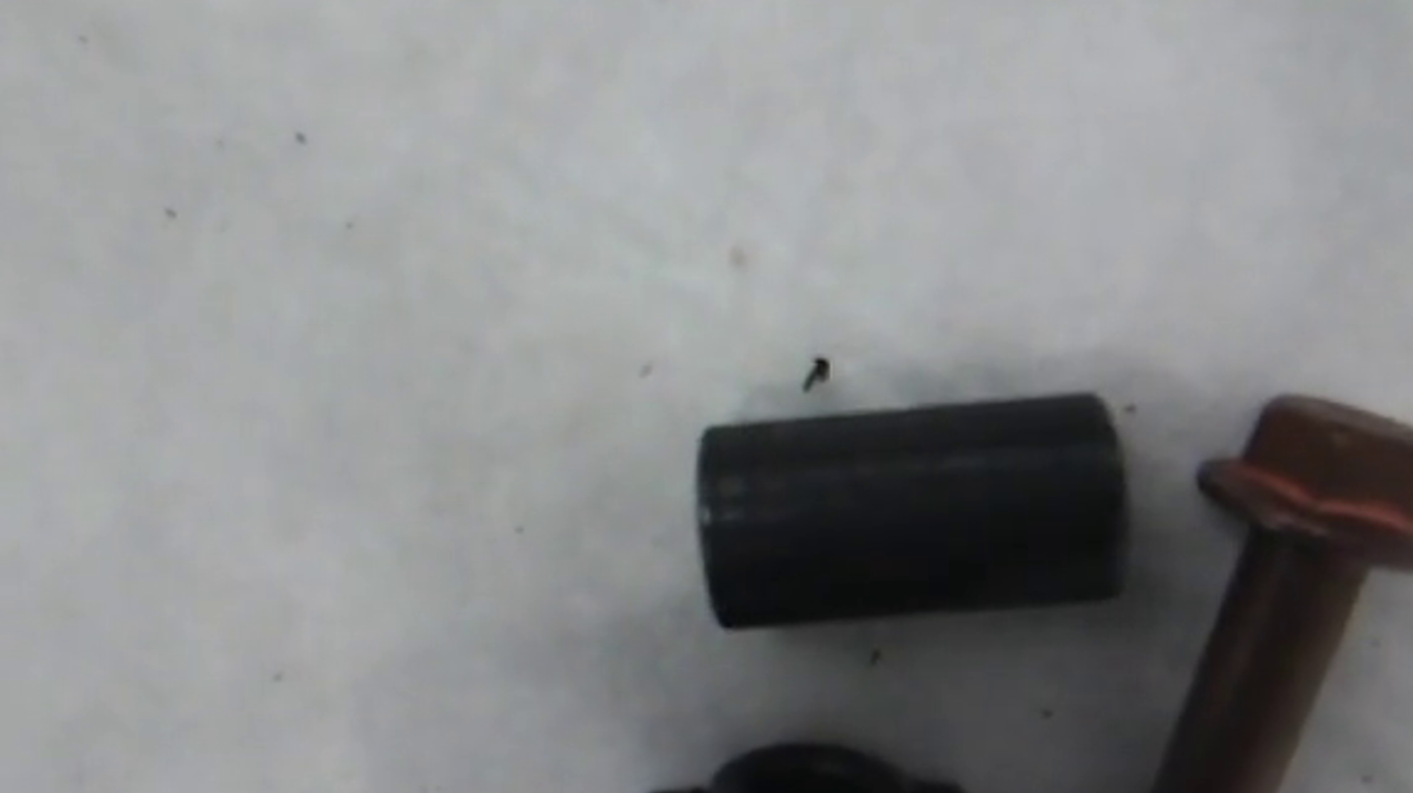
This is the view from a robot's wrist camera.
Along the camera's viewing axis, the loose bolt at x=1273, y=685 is 10.4 cm out.
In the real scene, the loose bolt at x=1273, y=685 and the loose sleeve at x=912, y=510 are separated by 3.5 cm, point to point.
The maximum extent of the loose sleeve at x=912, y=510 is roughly 3.5 cm.
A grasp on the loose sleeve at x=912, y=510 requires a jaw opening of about 1.7 cm.
